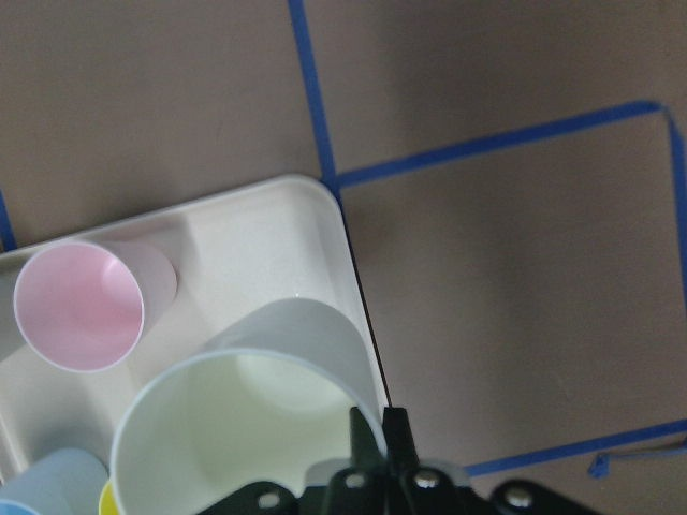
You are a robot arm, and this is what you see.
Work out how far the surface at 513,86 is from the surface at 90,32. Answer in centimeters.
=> approximately 29.0cm
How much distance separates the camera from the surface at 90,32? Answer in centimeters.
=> approximately 33.8cm
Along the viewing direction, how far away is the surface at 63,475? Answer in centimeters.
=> approximately 34.8cm
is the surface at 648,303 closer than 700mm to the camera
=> yep
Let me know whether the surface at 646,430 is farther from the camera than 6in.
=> yep
